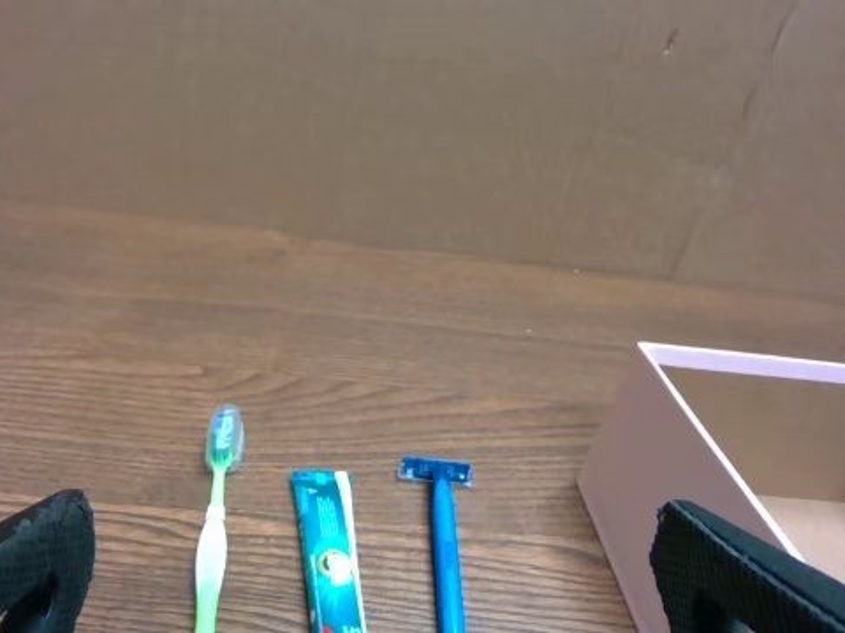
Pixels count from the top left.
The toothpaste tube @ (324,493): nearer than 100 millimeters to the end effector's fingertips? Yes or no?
no
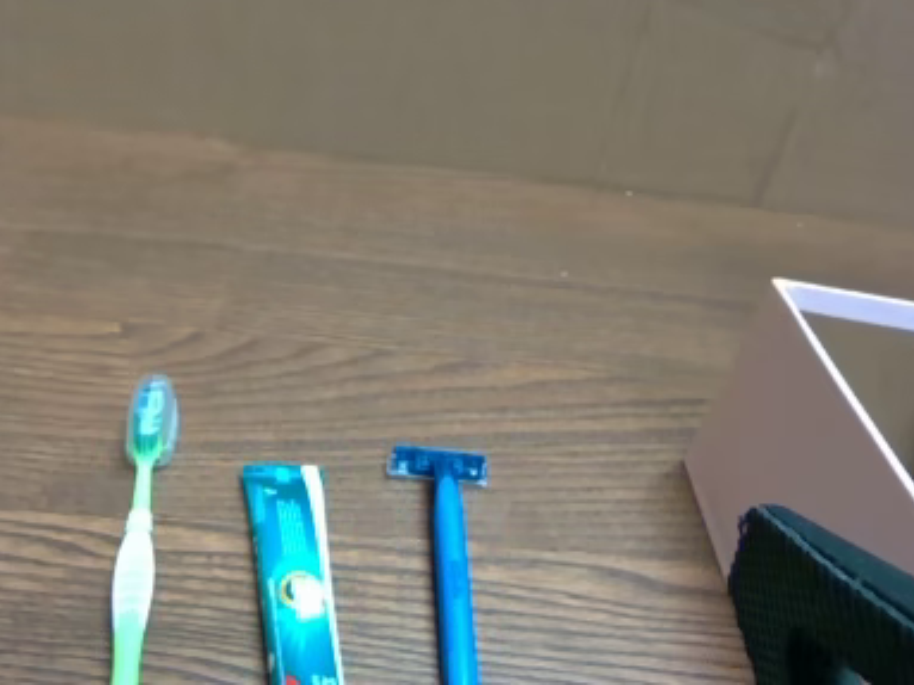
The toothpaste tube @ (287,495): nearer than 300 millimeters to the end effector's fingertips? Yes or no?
yes
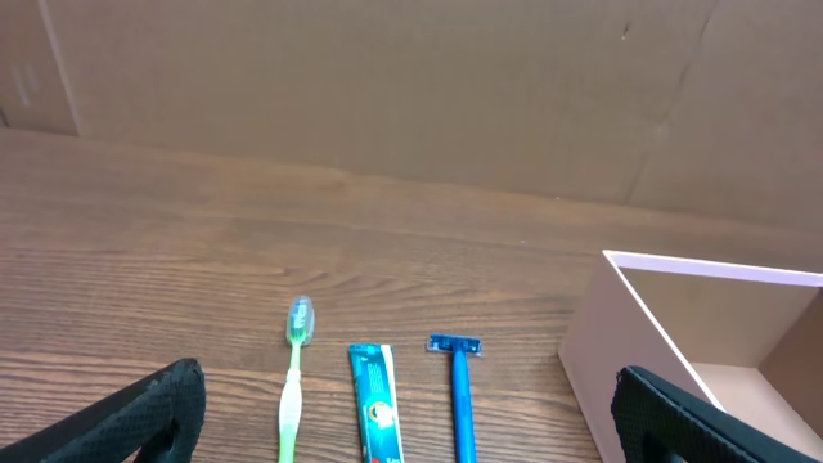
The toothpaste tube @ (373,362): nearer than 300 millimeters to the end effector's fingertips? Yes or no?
yes
